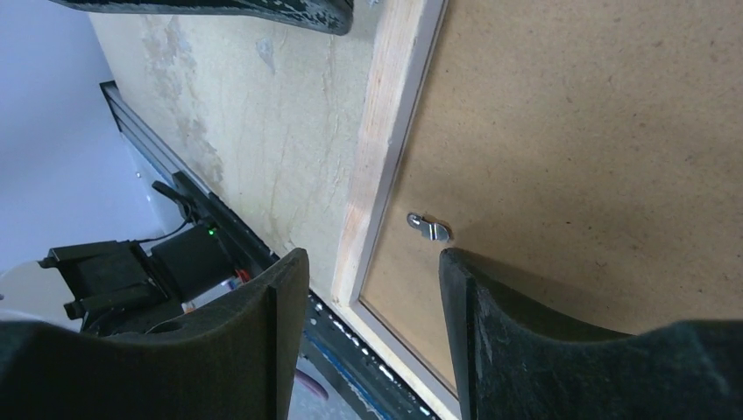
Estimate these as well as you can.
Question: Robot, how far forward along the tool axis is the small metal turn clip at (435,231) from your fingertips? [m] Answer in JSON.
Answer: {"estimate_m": 0.005}

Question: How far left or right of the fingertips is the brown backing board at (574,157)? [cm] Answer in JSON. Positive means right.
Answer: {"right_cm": 5.2}

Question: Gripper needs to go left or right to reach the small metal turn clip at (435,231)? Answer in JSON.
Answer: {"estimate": "right"}

